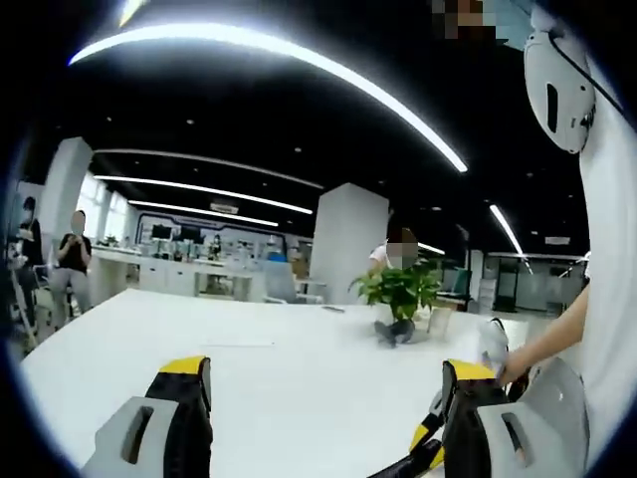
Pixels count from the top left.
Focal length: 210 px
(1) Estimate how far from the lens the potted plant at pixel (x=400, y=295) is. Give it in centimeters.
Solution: The potted plant at pixel (x=400, y=295) is at a depth of 77.6 centimeters.
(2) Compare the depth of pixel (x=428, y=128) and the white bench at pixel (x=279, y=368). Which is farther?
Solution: Of pixel (x=428, y=128) and the white bench at pixel (x=279, y=368), the one sitting further away is pixel (x=428, y=128).
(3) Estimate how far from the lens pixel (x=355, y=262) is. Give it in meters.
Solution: Pixel (x=355, y=262) sits 2.863 meters from the camera.
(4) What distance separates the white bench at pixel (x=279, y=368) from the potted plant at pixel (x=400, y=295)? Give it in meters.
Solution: Straight-line distance, the white bench at pixel (x=279, y=368) to the potted plant at pixel (x=400, y=295): 0.531 meters.
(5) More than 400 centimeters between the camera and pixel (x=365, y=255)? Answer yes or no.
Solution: No
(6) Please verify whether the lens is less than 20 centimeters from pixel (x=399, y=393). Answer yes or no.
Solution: No
